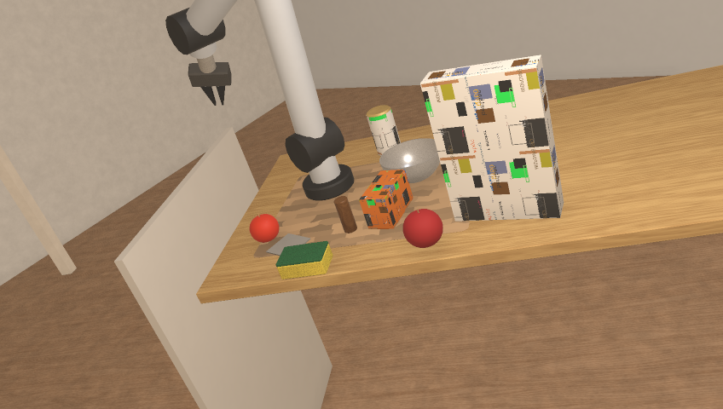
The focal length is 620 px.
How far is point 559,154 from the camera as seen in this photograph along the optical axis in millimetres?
1362

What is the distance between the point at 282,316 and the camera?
195.3 centimetres

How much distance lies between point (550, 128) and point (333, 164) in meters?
0.57

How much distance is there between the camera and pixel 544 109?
1.06 meters

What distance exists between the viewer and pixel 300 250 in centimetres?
124.8

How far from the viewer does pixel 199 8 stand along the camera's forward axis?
4.622 ft

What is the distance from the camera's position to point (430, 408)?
198.4cm

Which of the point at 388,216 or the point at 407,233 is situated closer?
the point at 407,233

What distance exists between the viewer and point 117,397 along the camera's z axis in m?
2.50

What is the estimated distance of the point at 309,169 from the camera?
146.4cm

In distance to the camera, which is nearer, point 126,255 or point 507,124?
point 507,124

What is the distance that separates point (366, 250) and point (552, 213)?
37.0 cm

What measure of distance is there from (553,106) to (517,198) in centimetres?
52.5

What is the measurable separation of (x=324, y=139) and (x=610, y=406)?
115.6 cm

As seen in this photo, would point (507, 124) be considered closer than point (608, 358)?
Yes

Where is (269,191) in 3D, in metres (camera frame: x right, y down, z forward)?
(-0.244, -0.035, 1.642)

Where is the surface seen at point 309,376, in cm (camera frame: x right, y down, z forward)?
(-17.4, 58.0, 207.9)

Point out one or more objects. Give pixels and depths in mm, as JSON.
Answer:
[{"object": "bowl", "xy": [413, 157], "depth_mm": 1510}, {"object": "can", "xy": [383, 128], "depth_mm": 1571}, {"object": "tile", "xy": [287, 241], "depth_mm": 1370}, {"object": "box", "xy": [495, 140], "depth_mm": 1116}]
